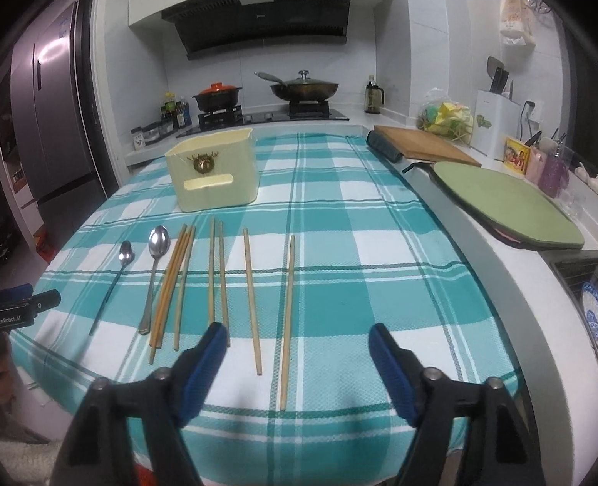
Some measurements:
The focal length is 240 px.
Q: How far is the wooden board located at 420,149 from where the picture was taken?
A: 461 mm
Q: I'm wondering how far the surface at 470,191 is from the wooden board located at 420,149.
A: 204 mm
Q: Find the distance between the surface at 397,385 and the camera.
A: 71 mm
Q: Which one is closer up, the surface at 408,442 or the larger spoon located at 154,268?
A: the surface at 408,442
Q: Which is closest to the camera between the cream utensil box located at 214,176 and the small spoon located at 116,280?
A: the small spoon
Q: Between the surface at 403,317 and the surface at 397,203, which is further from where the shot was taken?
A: the surface at 397,203
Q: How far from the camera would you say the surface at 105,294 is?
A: 262 mm
